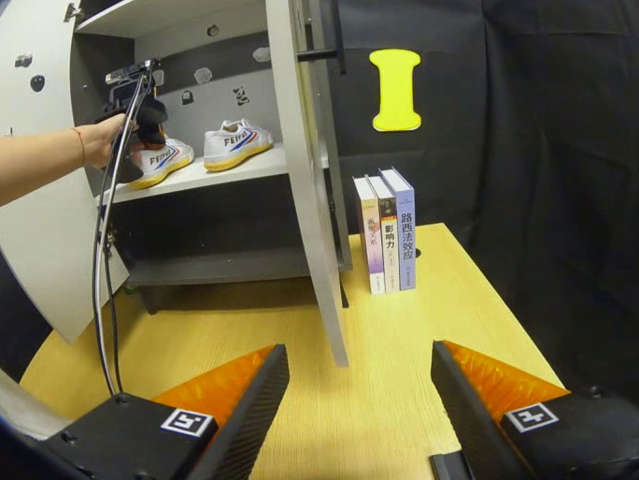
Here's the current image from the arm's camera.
- What's farther from the viewpoint: the shoe cabinet at (195, 21) or the wooden table at (354, 424)?
= shoe cabinet
- Tell me how far it is between the wooden table at (354, 424) and the shelf at (242, 169). Measure in mm. A rough figure will do. Leave out the unit.
= 474
- Relative to the camera, is the shelf at (242, 169) farther off than the spot at pixel (504, 118)?
= No.
- Roughly how far is the spot at pixel (504, 118) from the spot at pixel (441, 5) in the actual scene? Measure in mm. A rough figure will do. Leave out the unit.
= 508
